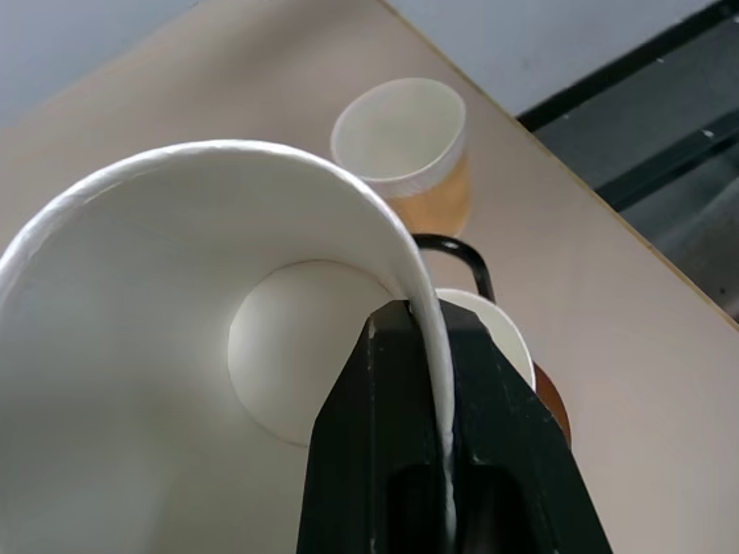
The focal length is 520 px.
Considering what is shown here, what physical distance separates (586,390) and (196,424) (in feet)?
0.713

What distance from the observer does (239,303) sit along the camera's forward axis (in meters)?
0.131

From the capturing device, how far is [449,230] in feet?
1.082

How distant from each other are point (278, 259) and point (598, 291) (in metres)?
0.229

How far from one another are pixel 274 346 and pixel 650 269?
0.795 feet

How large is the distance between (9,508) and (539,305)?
276mm

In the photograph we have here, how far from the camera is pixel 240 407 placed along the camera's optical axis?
13.5 cm

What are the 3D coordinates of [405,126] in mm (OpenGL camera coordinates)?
(21, 89, -308)

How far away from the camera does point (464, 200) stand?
32.1cm

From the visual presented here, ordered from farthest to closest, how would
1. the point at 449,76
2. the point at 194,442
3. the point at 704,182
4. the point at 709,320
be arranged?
the point at 704,182 → the point at 449,76 → the point at 709,320 → the point at 194,442

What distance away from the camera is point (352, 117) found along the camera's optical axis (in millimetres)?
301

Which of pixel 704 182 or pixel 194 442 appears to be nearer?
pixel 194 442

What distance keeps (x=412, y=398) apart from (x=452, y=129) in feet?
0.799

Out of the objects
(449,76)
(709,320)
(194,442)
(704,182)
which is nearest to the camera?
(194,442)

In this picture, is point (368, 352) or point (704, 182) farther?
point (704, 182)

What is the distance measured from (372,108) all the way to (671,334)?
0.673 ft

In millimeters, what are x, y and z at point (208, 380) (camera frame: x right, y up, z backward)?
(-41, -26, -130)

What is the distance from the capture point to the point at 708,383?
26.0 centimetres

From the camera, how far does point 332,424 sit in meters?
0.061

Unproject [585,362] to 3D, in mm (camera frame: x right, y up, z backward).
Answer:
(116, -46, -280)

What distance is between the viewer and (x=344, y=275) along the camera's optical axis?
12.3 centimetres

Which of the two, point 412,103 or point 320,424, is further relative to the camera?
point 412,103

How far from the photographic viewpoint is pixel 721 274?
44.2 cm
